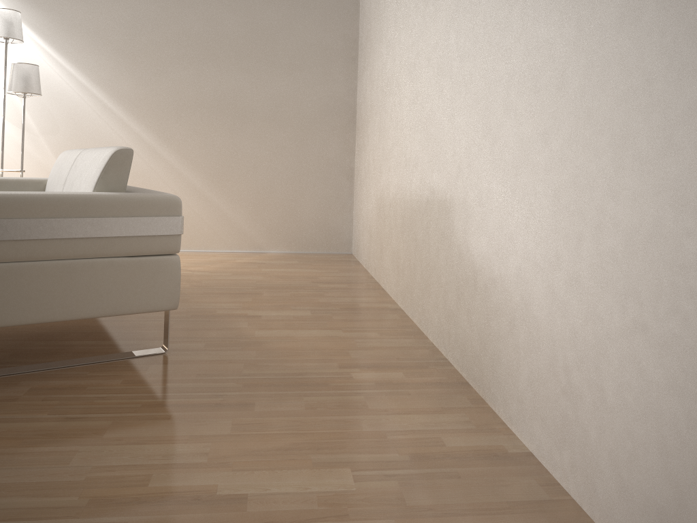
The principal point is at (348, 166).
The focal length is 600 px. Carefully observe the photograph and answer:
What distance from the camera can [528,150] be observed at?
60.7 inches

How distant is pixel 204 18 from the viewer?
15.3 ft

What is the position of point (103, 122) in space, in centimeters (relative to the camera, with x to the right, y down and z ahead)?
(-187, -33, 456)

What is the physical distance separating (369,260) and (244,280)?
0.87 m

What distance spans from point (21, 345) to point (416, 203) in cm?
167

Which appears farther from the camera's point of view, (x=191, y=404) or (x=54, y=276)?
(x=54, y=276)

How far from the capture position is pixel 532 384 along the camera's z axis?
1.47 metres

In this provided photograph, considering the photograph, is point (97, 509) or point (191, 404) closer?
point (97, 509)

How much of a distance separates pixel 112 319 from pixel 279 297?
85 centimetres

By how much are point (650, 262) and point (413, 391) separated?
103cm

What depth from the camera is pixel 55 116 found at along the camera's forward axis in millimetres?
4517

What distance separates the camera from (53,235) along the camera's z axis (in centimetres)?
182

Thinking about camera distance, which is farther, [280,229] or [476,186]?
[280,229]

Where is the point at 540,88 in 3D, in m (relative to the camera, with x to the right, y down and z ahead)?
(0.48, -0.19, 1.48)

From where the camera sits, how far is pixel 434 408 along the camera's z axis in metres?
1.72

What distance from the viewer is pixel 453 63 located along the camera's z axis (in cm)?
222

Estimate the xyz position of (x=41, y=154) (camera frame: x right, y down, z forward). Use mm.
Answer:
(-2321, -84, 4502)

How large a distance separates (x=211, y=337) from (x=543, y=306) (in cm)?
141

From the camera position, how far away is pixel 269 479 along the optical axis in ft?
4.27

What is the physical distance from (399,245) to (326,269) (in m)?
1.11

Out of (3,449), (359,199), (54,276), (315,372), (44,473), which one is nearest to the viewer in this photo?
(44,473)

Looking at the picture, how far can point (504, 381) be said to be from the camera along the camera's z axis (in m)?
1.65

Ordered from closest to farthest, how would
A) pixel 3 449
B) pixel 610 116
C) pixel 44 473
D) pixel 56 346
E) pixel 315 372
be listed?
pixel 610 116
pixel 44 473
pixel 3 449
pixel 315 372
pixel 56 346
